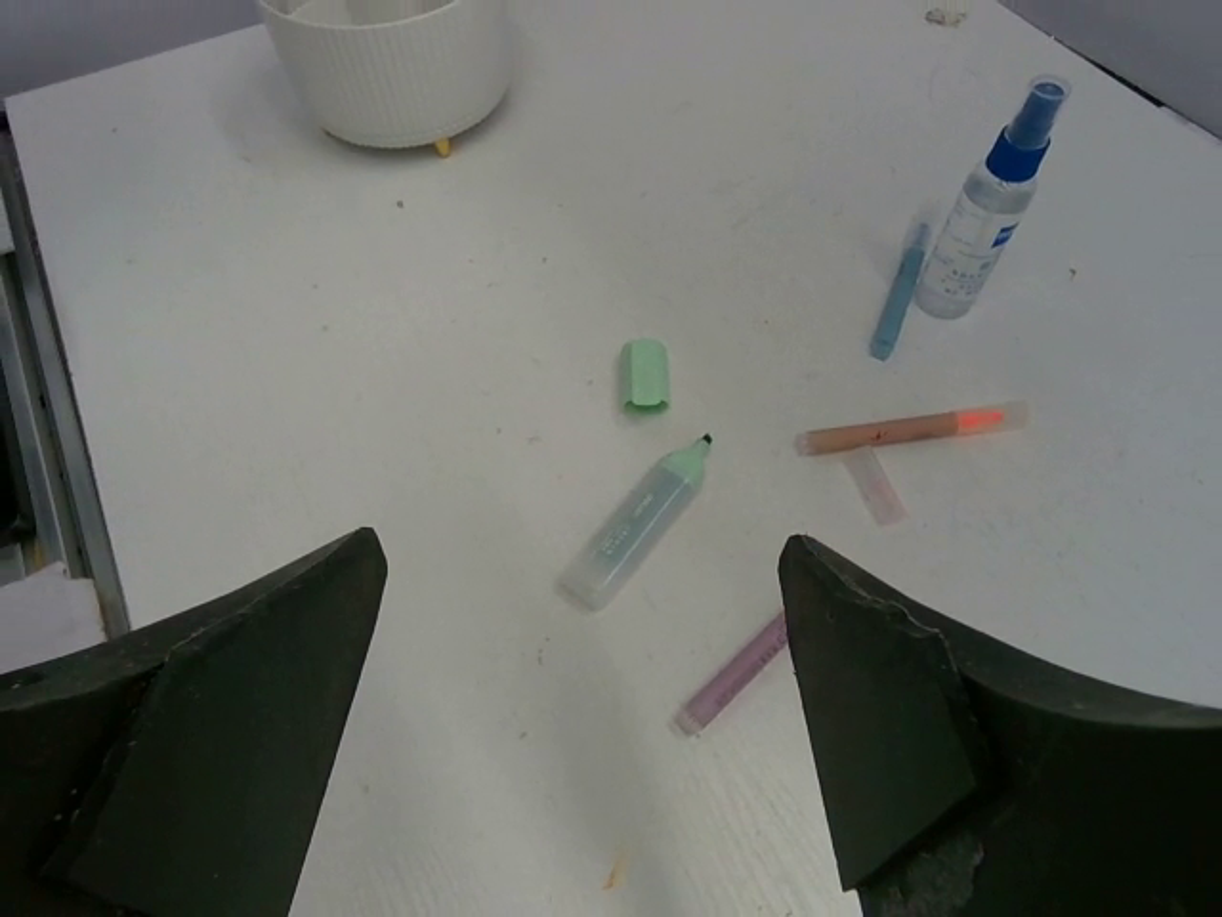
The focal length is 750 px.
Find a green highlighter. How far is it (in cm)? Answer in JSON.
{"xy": [621, 545], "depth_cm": 34.0}
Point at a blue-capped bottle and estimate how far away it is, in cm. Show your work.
Position in the image: (995, 199)
Edges: (934, 314), (1057, 79)
Apparent span = sqrt((1057 - 934)^2 + (314 - 79)^2) = 265 px
True span: about 12.8 cm
Depth = focal length * true span / apparent span = 750 * 12.8 / 265 = 36.2 cm
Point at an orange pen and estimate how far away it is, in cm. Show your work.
Position in the image: (995, 419)
Edges: (797, 447), (1027, 413)
Apparent span = sqrt((1027 - 797)^2 + (447 - 413)^2) = 232 px
True span: about 12.1 cm
Depth = focal length * true span / apparent span = 750 * 12.1 / 232 = 39.1 cm
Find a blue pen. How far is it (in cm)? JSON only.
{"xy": [884, 339], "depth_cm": 40.3}
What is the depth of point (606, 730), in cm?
31.0
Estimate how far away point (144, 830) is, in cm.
7.4
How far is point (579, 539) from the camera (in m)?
0.354
